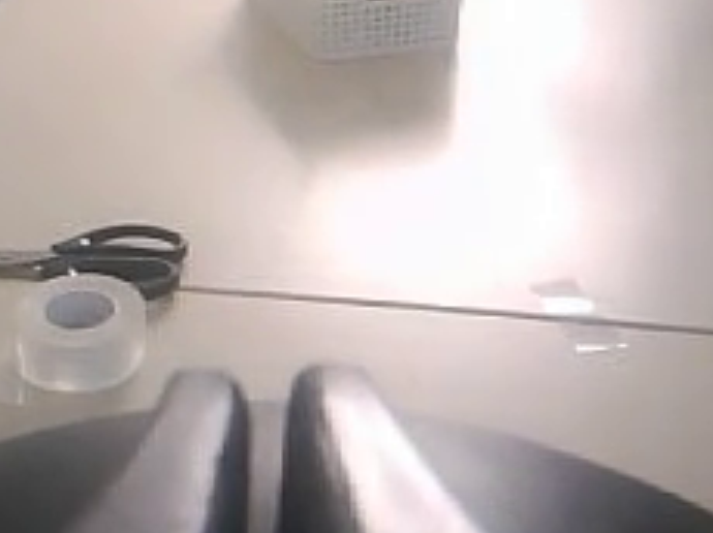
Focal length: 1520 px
[request] Suppose a camera move to centre the tape roll is too small. Which side of centre will the tape roll still be on, right or left?
[reply] Left
[request] To centre the tape roll by extending the frame, which side should I extend, right or left?
[reply] Left
